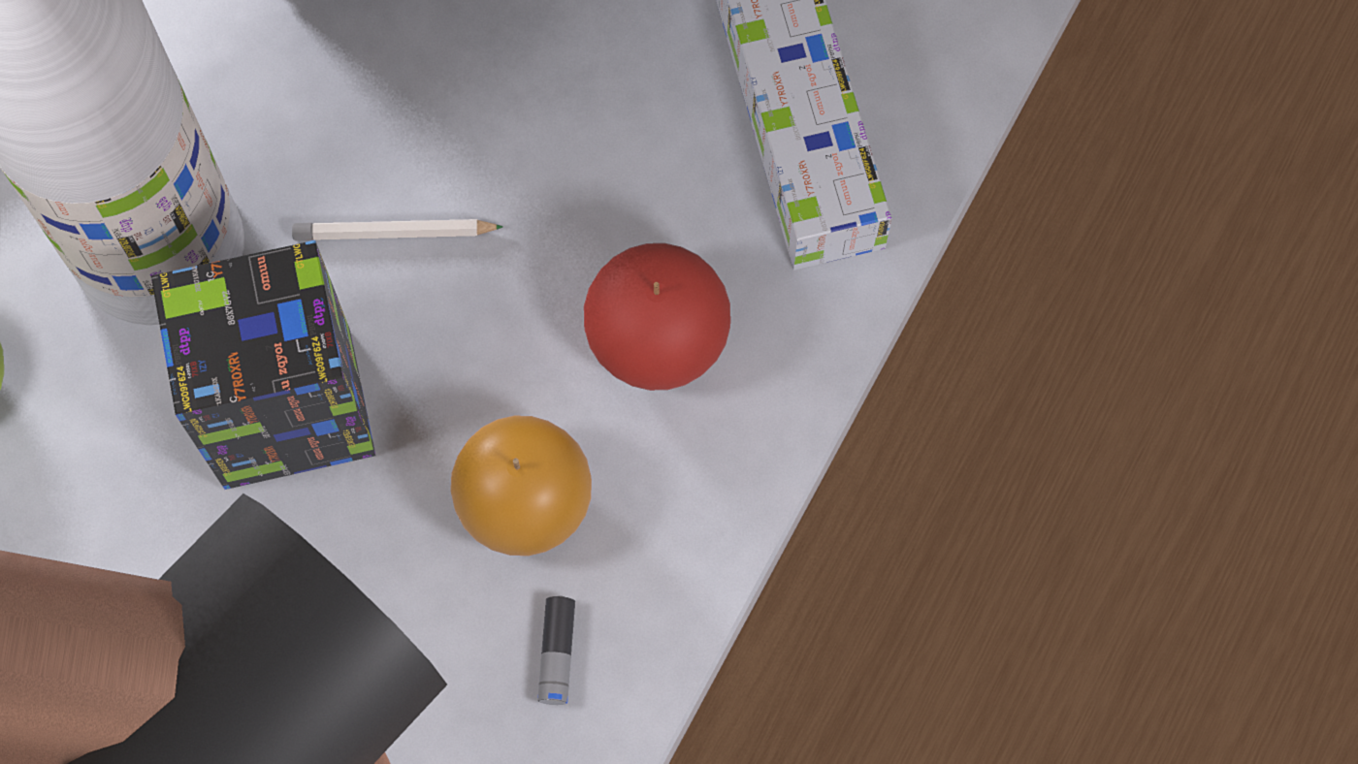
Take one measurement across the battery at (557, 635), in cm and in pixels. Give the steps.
Actual size ~ 5.2 cm
Edge pixels: (552, 704), (560, 596)
Size in pixels = sqrt((560 - 552)**2 + (704 - 596)**2) = 108 px
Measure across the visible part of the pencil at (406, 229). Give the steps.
Actual size ~ 10.6 cm
Edge pixels: (292, 232), (502, 227)
Size in pixels = sqrt((502 - 292)**2 + (232 - 227)**2) = 210 px
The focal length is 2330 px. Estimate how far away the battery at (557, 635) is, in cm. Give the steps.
Distance from the camera = focal length * actual size / size in pixels = 2330 * 5.2 / 108 = 112.2 cm
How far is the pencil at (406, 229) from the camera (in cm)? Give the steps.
Distance from the camera = focal length * actual size / size in pixels = 2330 * 10.6 / 210 = 117.6 cm
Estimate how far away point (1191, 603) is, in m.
2.005
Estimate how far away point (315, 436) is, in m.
1.103
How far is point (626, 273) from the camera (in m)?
1.115
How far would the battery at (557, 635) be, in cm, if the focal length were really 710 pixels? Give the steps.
Distance from the camera = focal length * actual size / size in pixels = 710 * 5.2 / 108 = 34.2 cm
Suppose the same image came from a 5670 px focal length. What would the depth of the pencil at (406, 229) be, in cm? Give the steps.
Distance from the camera = focal length * actual size / size in pixels = 5670 * 10.6 / 210 = 286.2 cm
